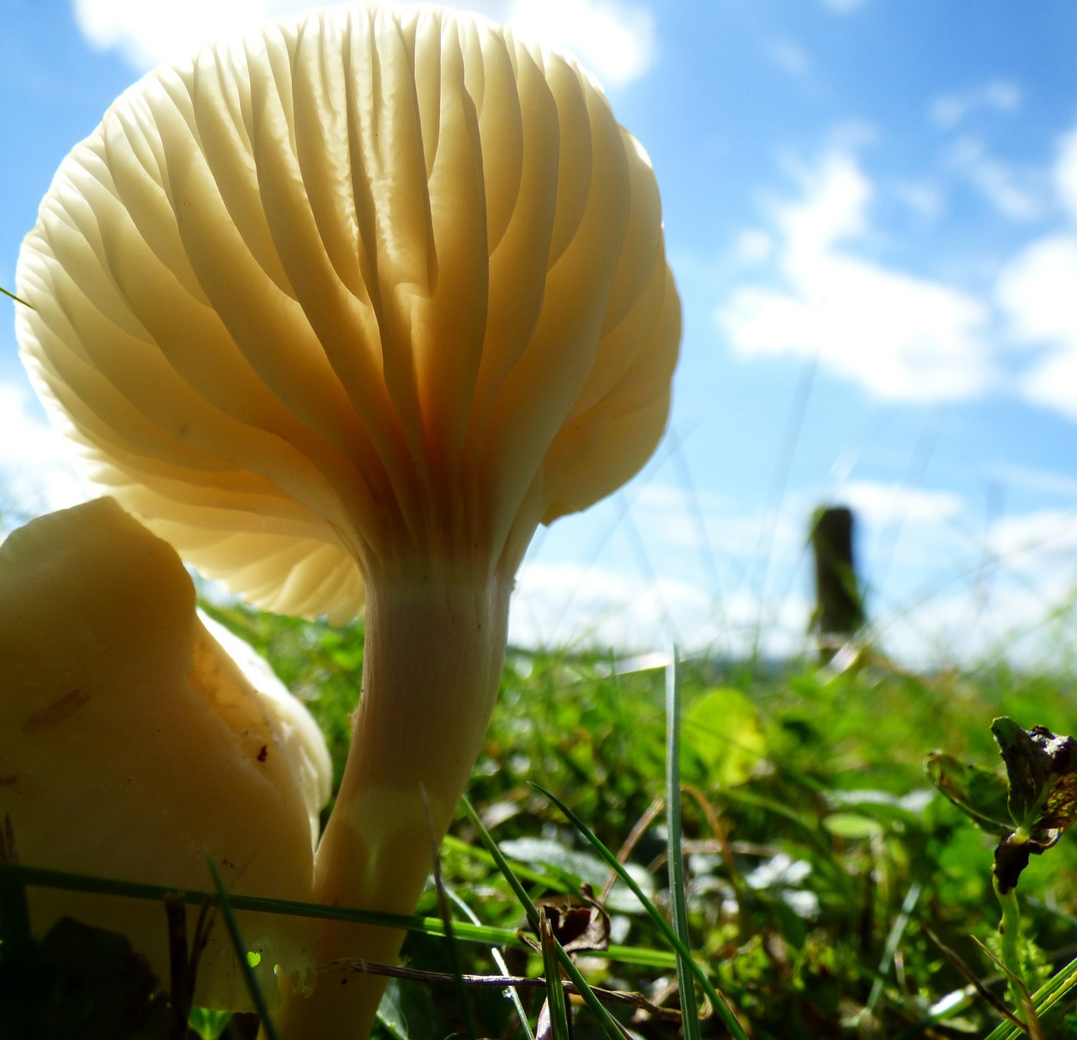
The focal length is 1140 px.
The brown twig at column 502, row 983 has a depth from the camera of 8 centimeters.
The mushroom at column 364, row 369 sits 10 centimeters from the camera.
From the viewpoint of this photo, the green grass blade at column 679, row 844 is 9 centimeters away.
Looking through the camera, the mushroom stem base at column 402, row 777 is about 9 centimeters away.
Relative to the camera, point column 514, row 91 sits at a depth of 9 centimeters.
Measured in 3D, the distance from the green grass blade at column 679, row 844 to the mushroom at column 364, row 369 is 5 centimeters.
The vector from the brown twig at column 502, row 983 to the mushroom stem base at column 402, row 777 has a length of 2 centimeters.
